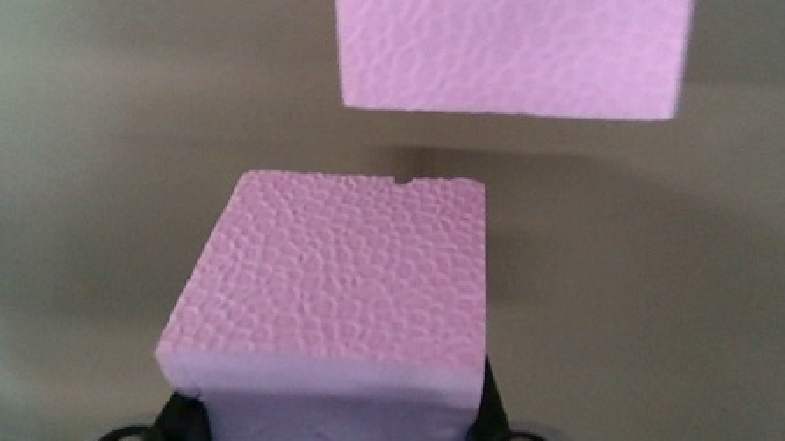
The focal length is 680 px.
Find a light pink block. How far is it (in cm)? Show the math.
Position in the image: (334, 334)
Endpoints: (156, 359), (482, 373)
Size in pixels = sqrt((482 - 156)^2 + (373 - 359)^2) = 326 px
Physical size ≈ 5.8 cm
Depth = focal length * physical size / size in pixels = 680 * 5.8 / 326 = 12.1 cm
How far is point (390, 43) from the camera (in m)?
0.129
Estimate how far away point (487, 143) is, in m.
0.208
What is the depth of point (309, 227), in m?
0.147
